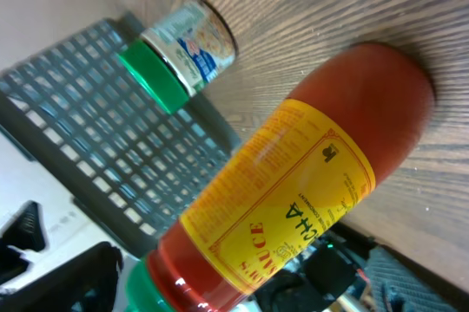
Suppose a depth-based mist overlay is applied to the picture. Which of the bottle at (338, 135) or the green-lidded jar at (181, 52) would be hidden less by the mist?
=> the bottle
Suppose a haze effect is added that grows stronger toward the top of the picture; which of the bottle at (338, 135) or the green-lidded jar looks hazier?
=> the green-lidded jar
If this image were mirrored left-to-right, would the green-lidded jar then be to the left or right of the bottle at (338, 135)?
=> right
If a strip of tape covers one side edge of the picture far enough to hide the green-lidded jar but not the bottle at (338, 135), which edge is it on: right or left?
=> left
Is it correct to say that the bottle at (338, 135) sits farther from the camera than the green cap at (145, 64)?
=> no
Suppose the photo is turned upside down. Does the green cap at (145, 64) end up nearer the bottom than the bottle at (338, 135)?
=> yes
